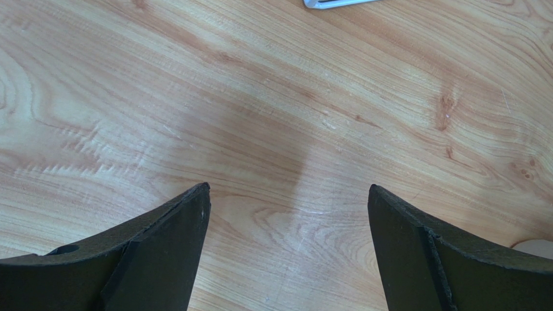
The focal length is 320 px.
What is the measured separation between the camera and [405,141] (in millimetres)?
215

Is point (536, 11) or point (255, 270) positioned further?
point (536, 11)

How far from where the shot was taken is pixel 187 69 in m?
0.18

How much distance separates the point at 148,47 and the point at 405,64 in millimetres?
165

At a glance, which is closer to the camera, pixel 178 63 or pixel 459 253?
pixel 459 253

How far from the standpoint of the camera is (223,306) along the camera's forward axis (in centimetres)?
19.7

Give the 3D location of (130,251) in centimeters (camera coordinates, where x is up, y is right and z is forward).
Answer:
(-2.2, -3.3, 7.3)

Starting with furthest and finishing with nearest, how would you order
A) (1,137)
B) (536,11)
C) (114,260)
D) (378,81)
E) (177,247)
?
(536,11) → (378,81) → (1,137) → (177,247) → (114,260)

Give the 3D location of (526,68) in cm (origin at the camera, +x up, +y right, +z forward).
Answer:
(6.8, 19.4, 23.3)

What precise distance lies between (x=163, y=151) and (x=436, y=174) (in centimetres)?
18.5

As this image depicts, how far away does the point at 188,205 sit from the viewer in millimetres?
113

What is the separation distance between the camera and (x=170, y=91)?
0.18 metres

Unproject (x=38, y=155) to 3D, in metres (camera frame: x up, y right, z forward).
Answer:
(0.000, -0.128, 0.173)

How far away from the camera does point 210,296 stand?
0.20m

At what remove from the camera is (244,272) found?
0.20m

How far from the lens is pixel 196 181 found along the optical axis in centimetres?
19.0

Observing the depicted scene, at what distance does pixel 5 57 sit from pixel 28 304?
17.5 centimetres

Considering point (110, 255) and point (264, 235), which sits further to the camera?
point (264, 235)

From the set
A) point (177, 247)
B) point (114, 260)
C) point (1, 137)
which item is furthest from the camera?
point (1, 137)

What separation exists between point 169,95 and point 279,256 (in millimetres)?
119

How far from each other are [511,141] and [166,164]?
0.822 ft

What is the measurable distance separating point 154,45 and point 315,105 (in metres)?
0.10

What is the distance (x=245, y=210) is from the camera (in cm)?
19.6
